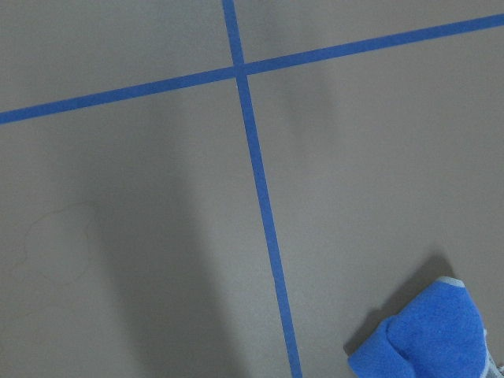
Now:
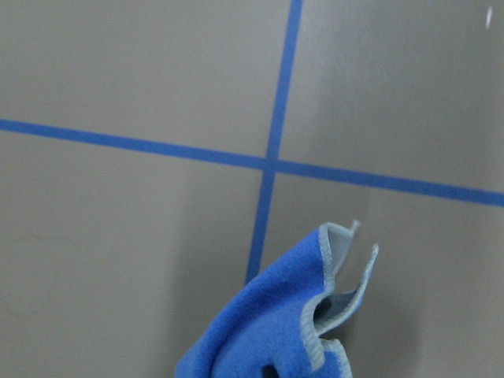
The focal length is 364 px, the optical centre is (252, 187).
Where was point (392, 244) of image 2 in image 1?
[359, 99]
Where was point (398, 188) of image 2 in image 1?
[350, 52]
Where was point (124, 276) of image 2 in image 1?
[150, 213]
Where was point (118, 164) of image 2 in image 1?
[102, 119]
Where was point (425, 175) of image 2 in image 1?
[367, 33]
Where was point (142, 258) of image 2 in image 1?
[160, 191]
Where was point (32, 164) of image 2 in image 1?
[18, 150]
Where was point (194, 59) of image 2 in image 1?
out of view
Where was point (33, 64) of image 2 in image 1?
out of view
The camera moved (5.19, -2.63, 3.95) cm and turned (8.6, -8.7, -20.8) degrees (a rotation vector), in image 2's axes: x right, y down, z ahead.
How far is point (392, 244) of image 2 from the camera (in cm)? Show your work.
Match in image 1: (359, 99)
Lens distortion: small
Without the rotation = (359, 99) rotated by (-8.6, 8.7, 20.8) degrees = (435, 206)
Shift in x = 435 - 392 = 43 px
Pixels from centre = 435 - 252 = 183 px
Depth = (focal length × move right - pixels from centre × move ahead) / shift = (364 × 5.19 - 183 × 3.95) / 43 = (1889.16 - 722.85) / 43 = 1166.31 / 43 = 27.1 cm
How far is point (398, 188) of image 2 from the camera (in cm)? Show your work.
Match in image 1: (350, 52)
Lens distortion: small
Without the rotation = (350, 52) rotated by (-8.6, 8.7, 20.8) degrees = (440, 158)
Shift in x = 440 - 398 = 42 px
Pixels from centre = 440 - 252 = 188 px
Depth = (focal length × move right - pixels from centre × move ahead) / shift = (364 × 5.19 - 188 × 3.95) / 42 = (1889.16 - 742.6) / 42 = 1146.56 / 42 = 27.3 cm
